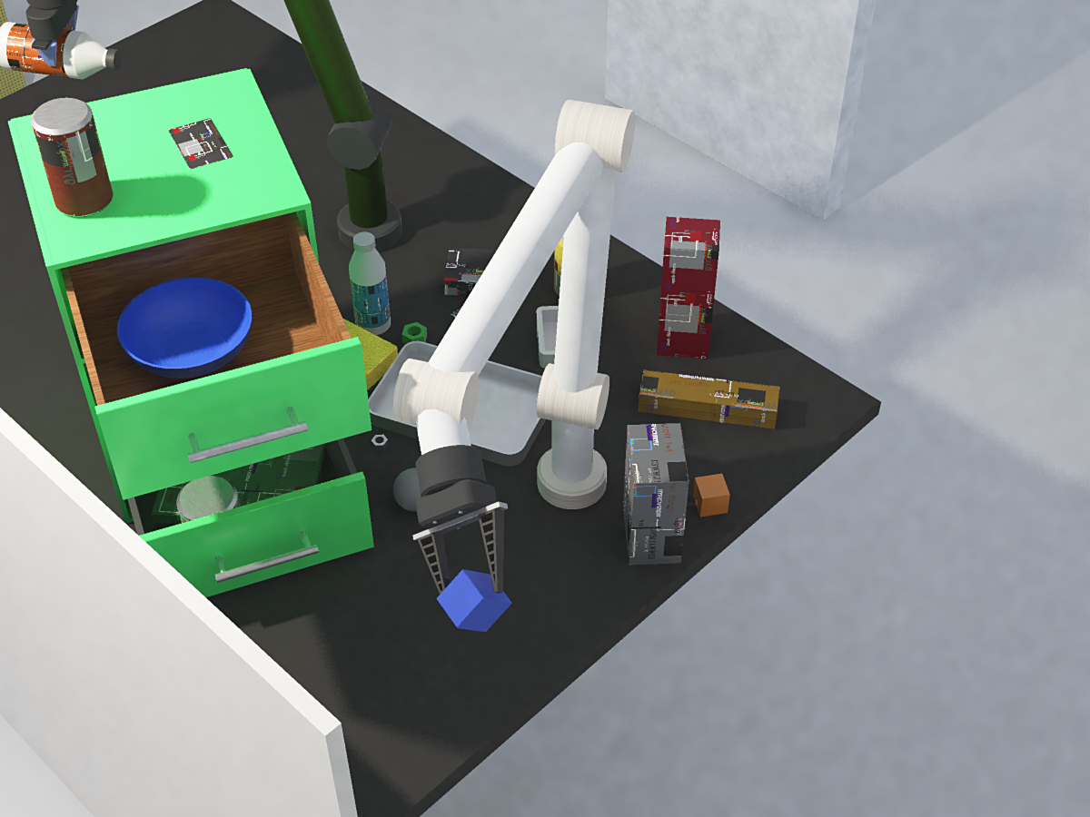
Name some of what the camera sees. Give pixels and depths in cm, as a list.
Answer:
- nut [414, 330]: 229.5 cm
- bottle [69, 54]: 230.1 cm

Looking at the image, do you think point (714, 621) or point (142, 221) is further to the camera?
point (714, 621)

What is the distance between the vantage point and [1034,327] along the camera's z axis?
3621mm

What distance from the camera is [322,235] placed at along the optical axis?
2.453 m

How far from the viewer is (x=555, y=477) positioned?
2065 millimetres

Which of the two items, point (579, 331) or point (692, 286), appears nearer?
point (579, 331)

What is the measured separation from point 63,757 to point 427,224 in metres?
1.100

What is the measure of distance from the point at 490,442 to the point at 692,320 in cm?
33.5

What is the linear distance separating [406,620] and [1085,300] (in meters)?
2.308

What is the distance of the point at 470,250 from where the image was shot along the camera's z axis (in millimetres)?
2384

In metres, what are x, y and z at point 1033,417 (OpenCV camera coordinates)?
(1.060, 0.019, 3.427)

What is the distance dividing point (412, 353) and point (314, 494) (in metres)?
0.414

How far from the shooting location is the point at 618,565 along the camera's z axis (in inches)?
79.07

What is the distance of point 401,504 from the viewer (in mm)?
2045

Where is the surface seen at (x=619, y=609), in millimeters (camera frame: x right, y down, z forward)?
(92, 250, 1962)

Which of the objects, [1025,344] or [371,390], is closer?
[371,390]

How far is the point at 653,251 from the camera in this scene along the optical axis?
3.803 metres

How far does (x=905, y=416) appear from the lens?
3430 mm
